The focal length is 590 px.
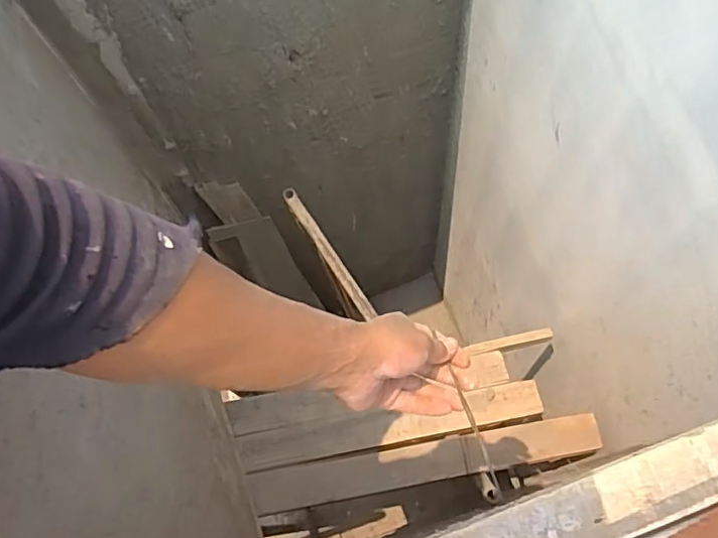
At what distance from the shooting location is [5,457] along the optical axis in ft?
2.17

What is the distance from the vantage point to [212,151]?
6.613 feet

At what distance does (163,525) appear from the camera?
1017 millimetres

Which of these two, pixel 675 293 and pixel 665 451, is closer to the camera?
pixel 665 451

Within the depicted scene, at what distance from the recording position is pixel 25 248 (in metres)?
0.27

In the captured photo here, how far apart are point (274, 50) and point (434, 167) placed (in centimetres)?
102.1

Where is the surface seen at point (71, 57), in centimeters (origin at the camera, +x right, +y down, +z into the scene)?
(-71.0, -52.2, 148.6)

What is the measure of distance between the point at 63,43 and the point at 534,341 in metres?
1.52

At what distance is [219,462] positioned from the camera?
143.2 cm

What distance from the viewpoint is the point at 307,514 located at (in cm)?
165.2

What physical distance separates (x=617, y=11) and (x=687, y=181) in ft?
1.19

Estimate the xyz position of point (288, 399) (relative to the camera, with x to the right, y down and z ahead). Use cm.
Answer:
(-21.1, 39.5, 179.4)

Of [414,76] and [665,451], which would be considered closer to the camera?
[665,451]

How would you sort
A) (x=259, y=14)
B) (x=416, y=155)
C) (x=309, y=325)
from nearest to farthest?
(x=309, y=325)
(x=259, y=14)
(x=416, y=155)

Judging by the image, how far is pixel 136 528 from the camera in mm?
900

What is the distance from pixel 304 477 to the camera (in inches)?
66.34

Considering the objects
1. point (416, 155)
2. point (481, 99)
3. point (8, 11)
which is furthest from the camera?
point (416, 155)

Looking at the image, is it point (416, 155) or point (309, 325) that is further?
point (416, 155)

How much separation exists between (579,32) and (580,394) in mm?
1087

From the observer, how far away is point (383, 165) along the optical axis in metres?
2.42

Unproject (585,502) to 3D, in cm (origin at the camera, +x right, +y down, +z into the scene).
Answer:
(18.0, 18.5, 46.2)

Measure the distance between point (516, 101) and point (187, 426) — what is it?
122.9 cm

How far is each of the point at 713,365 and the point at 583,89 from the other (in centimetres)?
66.2
